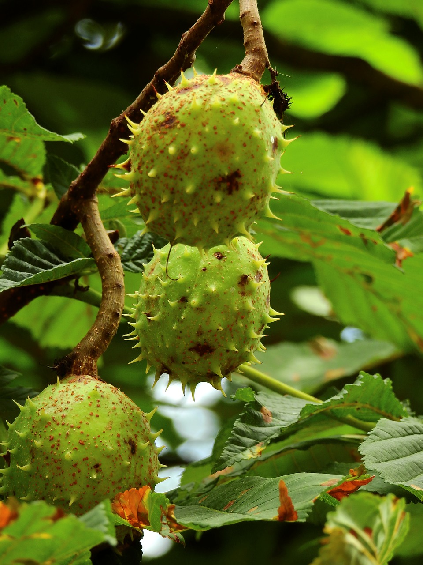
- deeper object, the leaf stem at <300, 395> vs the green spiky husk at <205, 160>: the leaf stem
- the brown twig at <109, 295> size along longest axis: 55 millimetres
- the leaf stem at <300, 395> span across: 3 millimetres
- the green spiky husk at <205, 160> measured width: 50 millimetres
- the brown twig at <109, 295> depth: 299 millimetres
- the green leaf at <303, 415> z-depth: 317 millimetres
